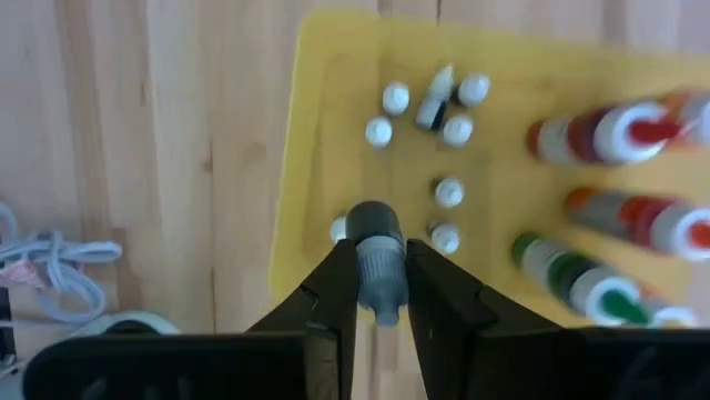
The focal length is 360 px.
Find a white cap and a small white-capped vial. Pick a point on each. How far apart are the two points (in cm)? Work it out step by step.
White cap: at (378, 131), depth ~ 23.6 cm
Small white-capped vial: at (395, 95), depth ~ 23.6 cm
Offset in the image plane ~ 2.6 cm
Depth offset = 23.6 - 23.6 = 0.0 cm
Total distance = sqrt(offset in the image plane**2 + depth offset**2) = sqrt(2.6**2 + 0.0**2) = 2.6 cm
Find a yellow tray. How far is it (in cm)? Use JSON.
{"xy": [363, 50], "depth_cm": 27.2}
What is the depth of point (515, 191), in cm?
28.0
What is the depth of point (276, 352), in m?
0.035
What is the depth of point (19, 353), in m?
0.311
